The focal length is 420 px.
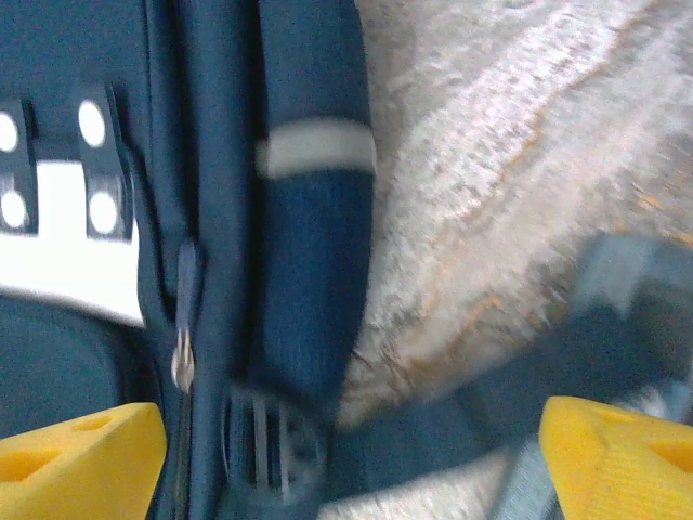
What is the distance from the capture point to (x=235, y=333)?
0.135 m

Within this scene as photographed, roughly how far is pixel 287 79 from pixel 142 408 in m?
0.095

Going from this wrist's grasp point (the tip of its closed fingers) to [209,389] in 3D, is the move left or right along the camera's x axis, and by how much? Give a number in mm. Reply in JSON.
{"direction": "left", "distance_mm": 46}

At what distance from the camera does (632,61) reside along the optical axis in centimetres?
11.9

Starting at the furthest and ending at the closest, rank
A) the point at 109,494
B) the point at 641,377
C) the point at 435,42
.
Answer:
the point at 435,42 → the point at 641,377 → the point at 109,494

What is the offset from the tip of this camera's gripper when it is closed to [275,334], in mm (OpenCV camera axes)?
(-23, -13, 34)

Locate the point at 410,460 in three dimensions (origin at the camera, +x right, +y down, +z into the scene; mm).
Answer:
(20, 64, 134)

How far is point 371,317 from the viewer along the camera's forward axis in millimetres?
155

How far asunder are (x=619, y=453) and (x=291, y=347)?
0.084m

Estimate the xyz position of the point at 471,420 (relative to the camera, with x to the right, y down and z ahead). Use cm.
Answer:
(3.7, 4.9, 12.7)

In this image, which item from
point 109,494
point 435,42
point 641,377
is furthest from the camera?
point 435,42

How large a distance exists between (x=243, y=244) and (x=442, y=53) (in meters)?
0.094

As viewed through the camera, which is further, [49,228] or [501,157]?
[49,228]

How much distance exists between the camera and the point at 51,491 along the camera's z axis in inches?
2.40

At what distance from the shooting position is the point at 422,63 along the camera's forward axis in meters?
0.147

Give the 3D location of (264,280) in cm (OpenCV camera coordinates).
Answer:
(-2.6, 0.6, 13.3)

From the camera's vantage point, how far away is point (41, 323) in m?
0.169

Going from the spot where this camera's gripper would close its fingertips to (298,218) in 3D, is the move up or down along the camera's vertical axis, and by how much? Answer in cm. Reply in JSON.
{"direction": "up", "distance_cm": 4.8}

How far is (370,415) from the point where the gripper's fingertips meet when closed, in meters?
0.065

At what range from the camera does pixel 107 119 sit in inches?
6.30

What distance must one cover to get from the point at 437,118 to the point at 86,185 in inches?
5.46

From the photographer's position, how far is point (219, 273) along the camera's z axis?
135 mm

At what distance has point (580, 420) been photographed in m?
0.079

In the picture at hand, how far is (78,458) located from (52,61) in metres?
0.176

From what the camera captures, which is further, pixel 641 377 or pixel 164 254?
pixel 164 254

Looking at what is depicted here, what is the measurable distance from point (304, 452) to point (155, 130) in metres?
0.117
